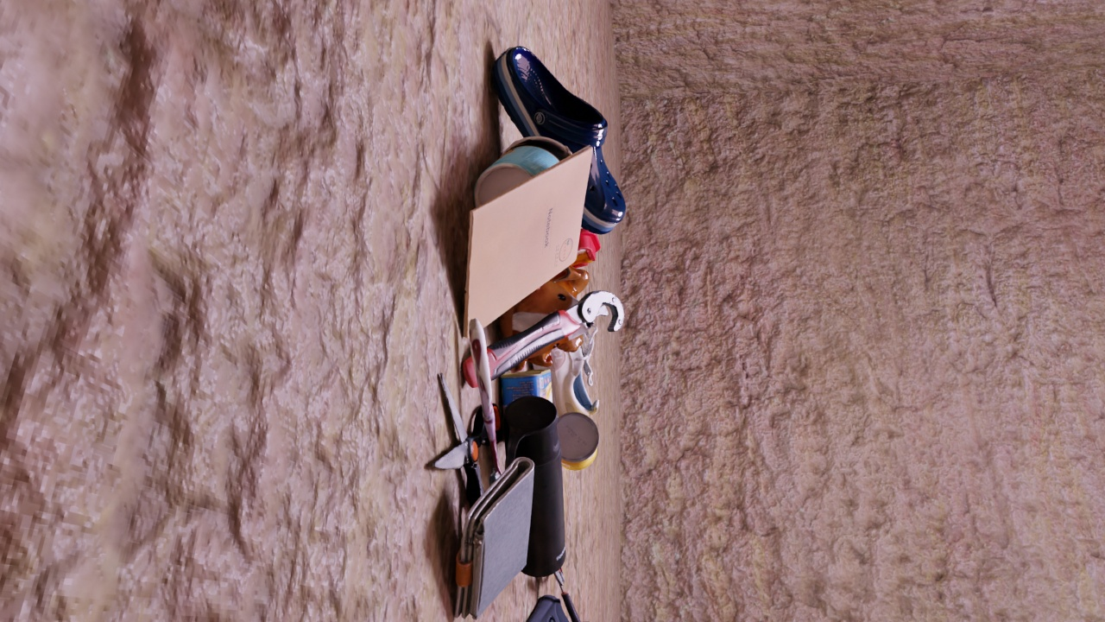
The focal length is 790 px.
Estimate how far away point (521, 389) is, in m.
0.96
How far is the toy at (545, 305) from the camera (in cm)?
100.0
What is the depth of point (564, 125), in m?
0.92
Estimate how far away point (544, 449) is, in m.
0.90
